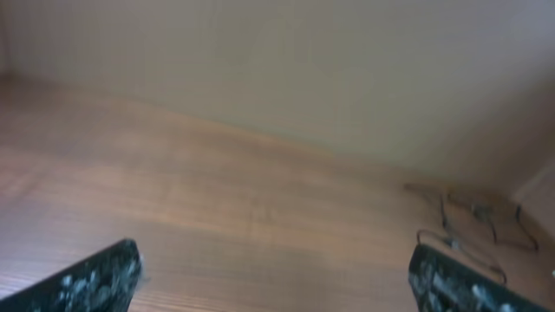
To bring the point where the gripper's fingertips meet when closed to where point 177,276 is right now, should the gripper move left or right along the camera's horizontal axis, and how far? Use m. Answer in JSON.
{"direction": "left", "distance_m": 0.145}

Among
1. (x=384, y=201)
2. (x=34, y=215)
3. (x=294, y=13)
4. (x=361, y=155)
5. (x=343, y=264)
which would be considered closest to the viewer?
(x=34, y=215)

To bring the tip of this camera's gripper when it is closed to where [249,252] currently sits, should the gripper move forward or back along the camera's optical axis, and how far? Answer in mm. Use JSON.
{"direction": "forward", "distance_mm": 378}

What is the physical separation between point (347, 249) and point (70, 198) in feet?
1.62

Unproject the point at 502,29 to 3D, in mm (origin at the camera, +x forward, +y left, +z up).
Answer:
(683, -550, 312)

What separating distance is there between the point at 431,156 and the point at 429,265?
930mm

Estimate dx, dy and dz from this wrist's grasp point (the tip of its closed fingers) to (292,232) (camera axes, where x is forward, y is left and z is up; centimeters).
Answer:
(44.4, -2.8, -11.2)

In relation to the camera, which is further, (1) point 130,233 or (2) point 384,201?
(2) point 384,201

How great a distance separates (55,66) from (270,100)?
1.756 feet

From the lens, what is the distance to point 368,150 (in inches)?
34.54

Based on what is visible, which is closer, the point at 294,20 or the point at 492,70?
the point at 294,20

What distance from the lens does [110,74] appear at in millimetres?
703

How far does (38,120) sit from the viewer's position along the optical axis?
574 millimetres

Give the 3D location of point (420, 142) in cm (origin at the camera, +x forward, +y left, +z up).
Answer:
(86.7, -43.8, 4.4)

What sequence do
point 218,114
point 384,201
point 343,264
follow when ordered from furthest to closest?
point 218,114
point 384,201
point 343,264

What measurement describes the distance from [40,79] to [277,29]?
0.60m

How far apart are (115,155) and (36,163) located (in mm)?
122

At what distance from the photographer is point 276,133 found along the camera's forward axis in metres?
0.82

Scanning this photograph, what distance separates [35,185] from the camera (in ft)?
1.48

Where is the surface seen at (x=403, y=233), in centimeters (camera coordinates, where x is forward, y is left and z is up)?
(64.1, -28.7, -17.6)

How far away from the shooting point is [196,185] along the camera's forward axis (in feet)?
1.84

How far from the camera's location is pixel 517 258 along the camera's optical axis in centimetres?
69.7

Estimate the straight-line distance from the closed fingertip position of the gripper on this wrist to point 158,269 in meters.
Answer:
0.38

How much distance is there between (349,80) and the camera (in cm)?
74.3

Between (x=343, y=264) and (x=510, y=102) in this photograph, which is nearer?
(x=343, y=264)

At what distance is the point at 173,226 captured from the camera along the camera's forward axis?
18.46 inches

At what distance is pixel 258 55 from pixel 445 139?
24.43 inches
